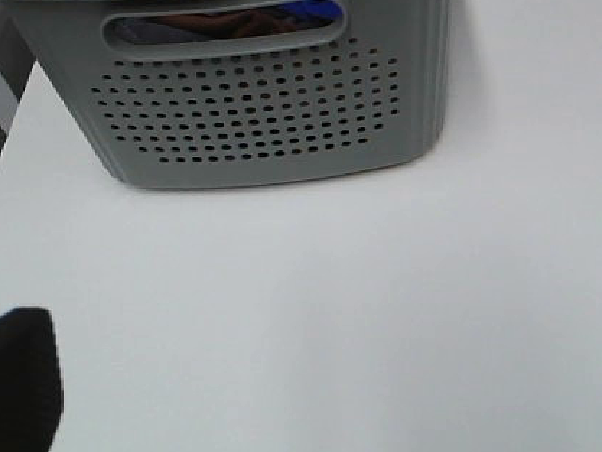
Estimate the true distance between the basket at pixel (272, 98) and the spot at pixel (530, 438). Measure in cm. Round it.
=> 22 centimeters
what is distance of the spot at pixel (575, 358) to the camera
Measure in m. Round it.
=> 0.37 meters
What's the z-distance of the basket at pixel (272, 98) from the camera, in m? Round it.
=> 0.39 meters
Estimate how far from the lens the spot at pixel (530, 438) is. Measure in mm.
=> 351 millimeters
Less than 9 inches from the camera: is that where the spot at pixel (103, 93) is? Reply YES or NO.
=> NO
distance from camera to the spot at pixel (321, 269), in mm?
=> 422 millimeters
